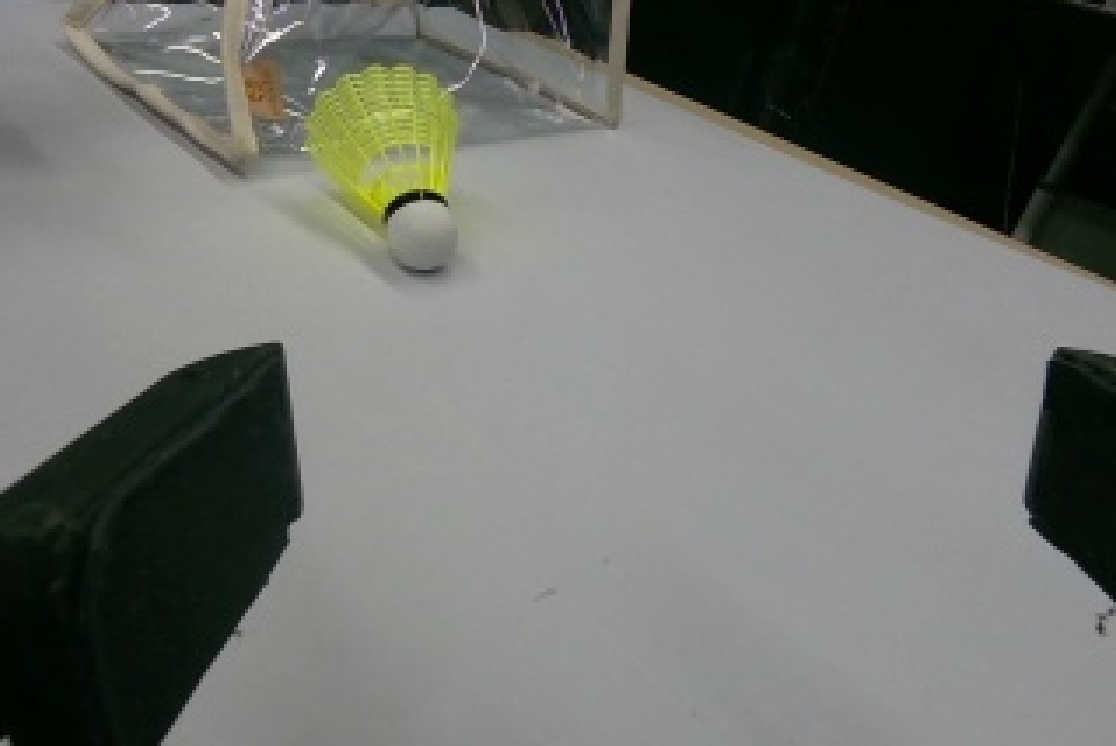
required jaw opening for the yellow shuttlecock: 2 in.
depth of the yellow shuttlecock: 12 in.
